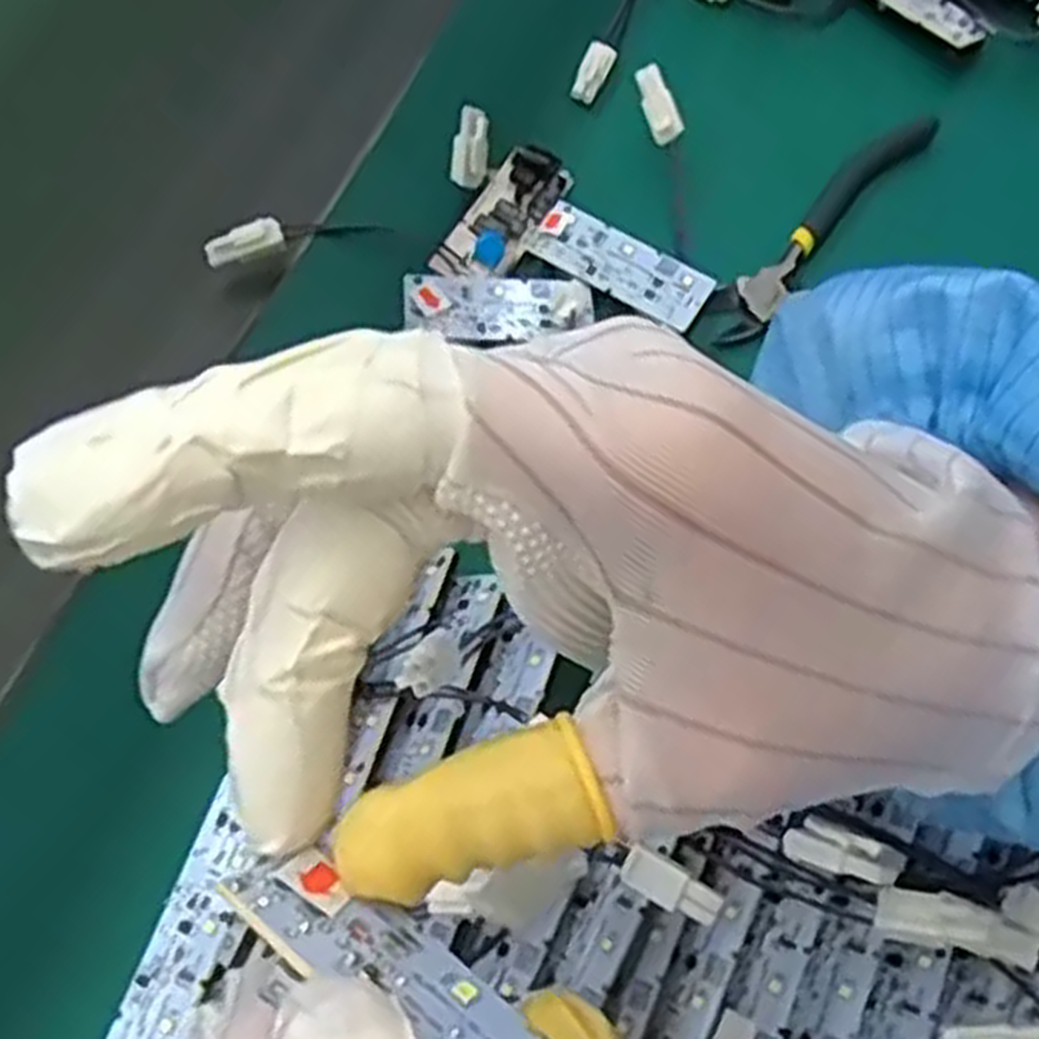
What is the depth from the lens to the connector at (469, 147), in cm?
40.3
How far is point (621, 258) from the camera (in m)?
0.399
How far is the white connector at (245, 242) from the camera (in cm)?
39.3
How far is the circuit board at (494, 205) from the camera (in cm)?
40.5
